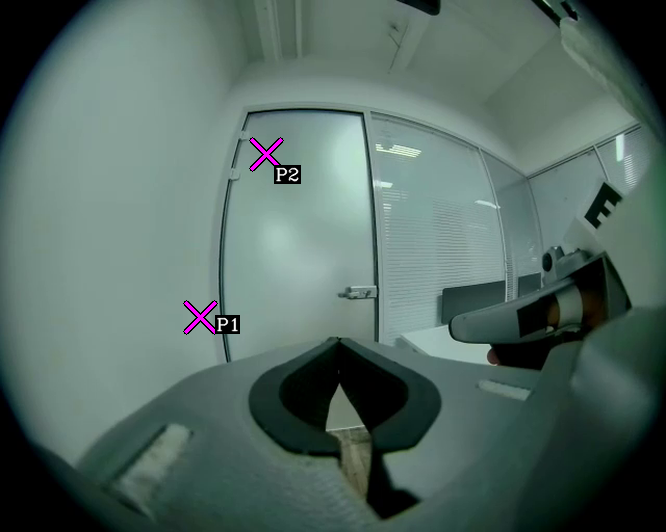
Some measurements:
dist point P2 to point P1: 100.3 cm.
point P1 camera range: 64.9 cm.
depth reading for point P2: 79.9 cm.
